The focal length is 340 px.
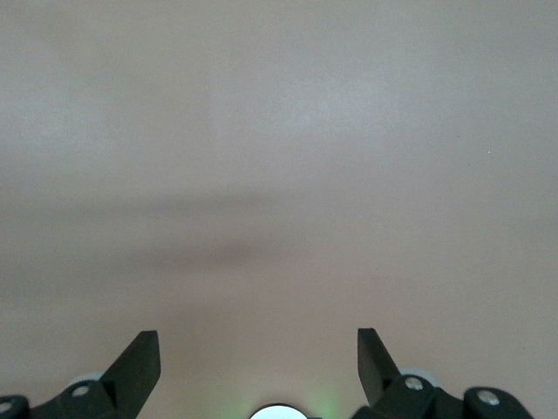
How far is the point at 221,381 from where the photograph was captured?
711 millimetres

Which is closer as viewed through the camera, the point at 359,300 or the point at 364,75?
the point at 364,75

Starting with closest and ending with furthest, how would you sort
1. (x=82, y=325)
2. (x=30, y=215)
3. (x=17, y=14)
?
1. (x=17, y=14)
2. (x=30, y=215)
3. (x=82, y=325)

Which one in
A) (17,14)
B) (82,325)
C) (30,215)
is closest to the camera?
(17,14)

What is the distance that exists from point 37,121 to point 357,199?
601 millimetres

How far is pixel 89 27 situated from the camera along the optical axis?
1.872 ft

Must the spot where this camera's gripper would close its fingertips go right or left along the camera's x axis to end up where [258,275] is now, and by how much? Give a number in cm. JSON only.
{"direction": "left", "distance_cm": 3.4}

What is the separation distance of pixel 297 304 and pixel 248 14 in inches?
21.07

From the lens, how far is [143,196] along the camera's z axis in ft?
2.07

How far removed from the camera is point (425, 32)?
1.858 ft

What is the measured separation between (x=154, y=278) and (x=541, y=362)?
809mm

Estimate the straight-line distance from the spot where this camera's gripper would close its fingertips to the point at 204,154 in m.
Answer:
0.49

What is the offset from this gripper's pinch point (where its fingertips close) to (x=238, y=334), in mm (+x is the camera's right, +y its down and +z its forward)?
(-77, 193, 524)

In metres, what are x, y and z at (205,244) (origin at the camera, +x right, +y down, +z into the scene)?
(-0.146, 0.065, 0.649)

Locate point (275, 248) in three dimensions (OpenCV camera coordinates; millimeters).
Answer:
(-10, 72, 648)

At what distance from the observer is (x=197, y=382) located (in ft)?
2.34

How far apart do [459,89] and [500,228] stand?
0.27 m

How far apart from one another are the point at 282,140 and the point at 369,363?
51.1 centimetres

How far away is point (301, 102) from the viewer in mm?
593

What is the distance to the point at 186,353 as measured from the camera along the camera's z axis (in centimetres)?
69.8

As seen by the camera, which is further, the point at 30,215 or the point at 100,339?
the point at 100,339

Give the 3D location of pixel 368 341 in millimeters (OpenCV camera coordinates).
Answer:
(35, 53, 137)

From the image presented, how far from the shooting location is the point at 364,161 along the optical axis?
613 millimetres

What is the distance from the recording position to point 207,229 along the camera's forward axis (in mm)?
642

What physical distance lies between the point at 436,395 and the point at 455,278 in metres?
0.63

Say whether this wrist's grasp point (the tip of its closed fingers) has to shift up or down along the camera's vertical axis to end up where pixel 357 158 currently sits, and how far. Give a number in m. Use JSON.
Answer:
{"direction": "up", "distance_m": 0.155}
